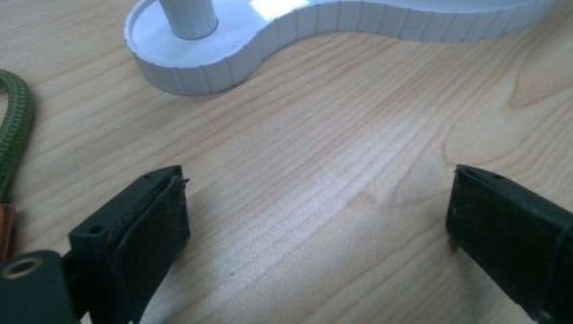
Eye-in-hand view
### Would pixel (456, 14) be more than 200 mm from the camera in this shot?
no

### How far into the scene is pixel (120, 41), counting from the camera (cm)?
approx. 13.8 cm

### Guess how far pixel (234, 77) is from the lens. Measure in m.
approx. 0.121 m

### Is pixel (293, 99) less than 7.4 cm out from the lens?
no

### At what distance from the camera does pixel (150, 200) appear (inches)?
approx. 2.7 in

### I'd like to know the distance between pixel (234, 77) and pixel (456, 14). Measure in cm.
approx. 9.9 cm

